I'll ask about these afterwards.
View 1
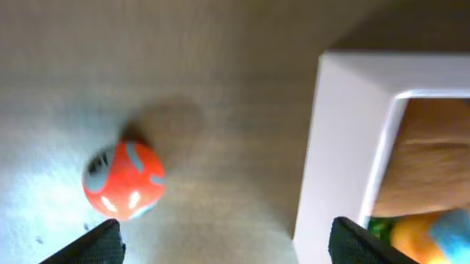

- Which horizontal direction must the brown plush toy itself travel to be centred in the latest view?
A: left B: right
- A
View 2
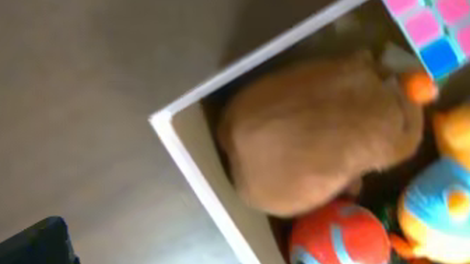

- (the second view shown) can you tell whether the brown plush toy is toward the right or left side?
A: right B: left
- A
